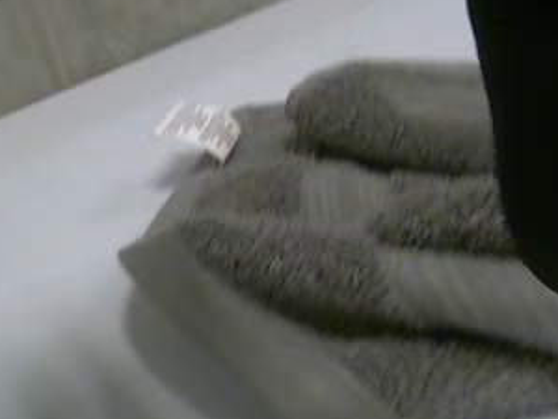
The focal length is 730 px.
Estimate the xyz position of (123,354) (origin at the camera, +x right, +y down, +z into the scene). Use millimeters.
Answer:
(-75, 70, 349)

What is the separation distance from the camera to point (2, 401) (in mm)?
331

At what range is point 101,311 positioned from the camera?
37.7 cm

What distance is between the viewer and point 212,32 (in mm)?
723

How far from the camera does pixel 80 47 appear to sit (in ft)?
2.18

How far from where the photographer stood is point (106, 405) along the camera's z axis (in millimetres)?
323

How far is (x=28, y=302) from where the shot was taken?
391 mm

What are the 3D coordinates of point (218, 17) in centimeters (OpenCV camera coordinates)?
(-6.2, -19.6, 73.8)

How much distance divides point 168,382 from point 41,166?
0.847 feet

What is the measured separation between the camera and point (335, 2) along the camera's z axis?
0.73 meters

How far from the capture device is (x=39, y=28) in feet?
2.09

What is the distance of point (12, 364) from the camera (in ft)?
1.15

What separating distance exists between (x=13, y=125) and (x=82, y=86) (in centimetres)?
8.1

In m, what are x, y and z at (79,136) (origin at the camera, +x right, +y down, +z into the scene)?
(-0.158, -0.057, 0.562)
